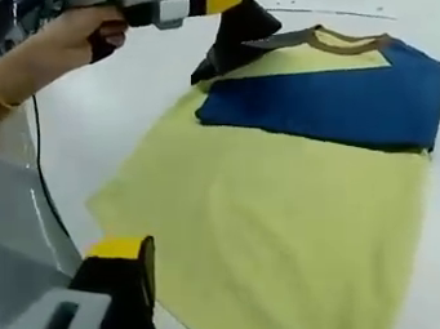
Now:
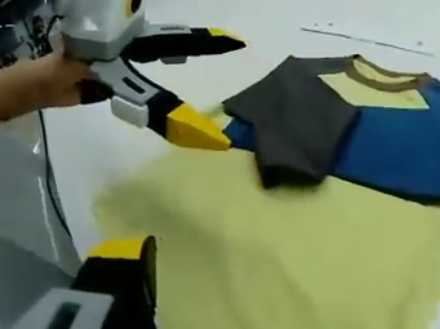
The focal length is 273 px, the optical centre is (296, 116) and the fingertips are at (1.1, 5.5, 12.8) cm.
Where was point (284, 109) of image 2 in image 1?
[253, 82]
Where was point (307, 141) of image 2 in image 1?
[277, 108]
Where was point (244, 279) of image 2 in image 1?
[232, 244]
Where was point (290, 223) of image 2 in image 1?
[269, 186]
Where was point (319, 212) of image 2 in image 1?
[294, 172]
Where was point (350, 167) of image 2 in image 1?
[319, 126]
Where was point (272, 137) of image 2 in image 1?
[245, 109]
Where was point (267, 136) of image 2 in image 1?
[240, 109]
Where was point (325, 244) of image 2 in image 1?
[302, 200]
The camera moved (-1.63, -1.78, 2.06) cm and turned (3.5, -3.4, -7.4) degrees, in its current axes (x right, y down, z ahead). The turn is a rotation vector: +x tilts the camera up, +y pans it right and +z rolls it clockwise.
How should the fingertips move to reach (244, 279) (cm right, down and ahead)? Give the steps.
In image 1: (232, 244)
Lens distortion: too large to triangulate
Depth ~ 19.5 cm
Right of the camera ~ -4.3 cm
Down from the camera ~ 13.6 cm
Offset = (right, down, depth) - fingertips = (-4.3, 13.6, 19.5) - (1.1, 5.5, 12.8) = (-5.4, 8.1, 6.7) cm
If I closed now, would that point be between the fingertips? no
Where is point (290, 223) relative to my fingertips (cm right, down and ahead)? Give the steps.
In image 1: (269, 186)
Lens distortion: too large to triangulate
Depth ~ 23.4 cm
Right of the camera ~ -0.5 cm
Down from the camera ~ 9.7 cm
Offset = (right, down, depth) - fingertips = (-0.5, 9.7, 23.4) - (1.1, 5.5, 12.8) = (-1.6, 4.2, 10.6) cm
If I closed now, would that point be between the fingertips? no
